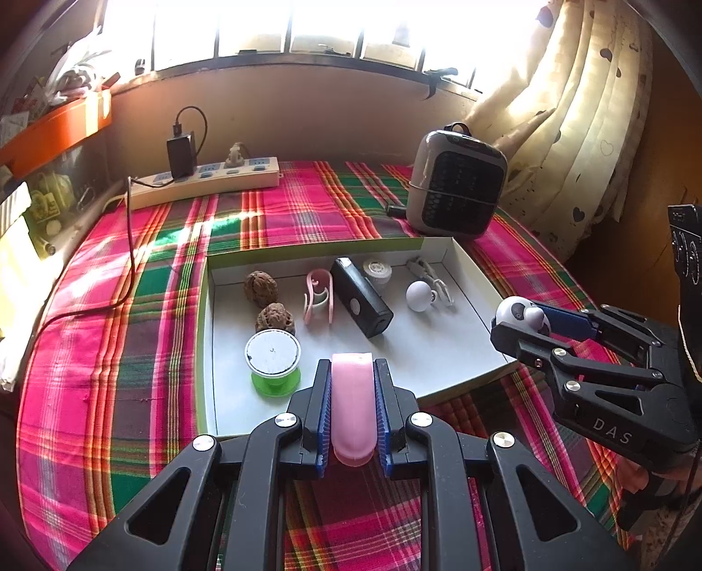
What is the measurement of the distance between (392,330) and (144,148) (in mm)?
581

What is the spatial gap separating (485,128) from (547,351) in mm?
565

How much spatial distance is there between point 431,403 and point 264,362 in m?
0.106

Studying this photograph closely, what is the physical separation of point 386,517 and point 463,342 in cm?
15.4

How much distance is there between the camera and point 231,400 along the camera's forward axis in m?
0.156

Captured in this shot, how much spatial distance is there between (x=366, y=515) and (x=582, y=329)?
0.584ft

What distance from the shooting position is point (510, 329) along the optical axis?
135 millimetres

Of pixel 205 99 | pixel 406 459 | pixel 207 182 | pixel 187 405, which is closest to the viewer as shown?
pixel 406 459

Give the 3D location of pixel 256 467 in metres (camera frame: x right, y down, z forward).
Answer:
(-0.024, 0.042, 0.056)

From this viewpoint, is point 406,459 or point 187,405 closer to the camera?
point 406,459

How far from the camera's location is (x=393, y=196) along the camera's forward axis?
0.403 metres

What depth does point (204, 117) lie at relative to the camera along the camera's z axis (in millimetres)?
376

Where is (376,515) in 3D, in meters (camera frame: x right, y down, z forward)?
(0.015, 0.128, 0.122)

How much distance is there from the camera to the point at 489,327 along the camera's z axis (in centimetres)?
23.0

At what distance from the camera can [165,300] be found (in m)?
0.202

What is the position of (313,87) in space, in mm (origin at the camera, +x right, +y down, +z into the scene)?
(-71, -404, 398)

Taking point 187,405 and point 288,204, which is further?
point 288,204

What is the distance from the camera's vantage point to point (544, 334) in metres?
0.141

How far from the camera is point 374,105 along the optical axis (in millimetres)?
447

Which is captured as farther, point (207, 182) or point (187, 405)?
point (207, 182)

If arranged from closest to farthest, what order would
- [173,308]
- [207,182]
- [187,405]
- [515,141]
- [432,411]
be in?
[187,405] → [432,411] → [173,308] → [207,182] → [515,141]

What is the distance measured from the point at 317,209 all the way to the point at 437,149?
16.7 cm

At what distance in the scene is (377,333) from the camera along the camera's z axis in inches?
8.17
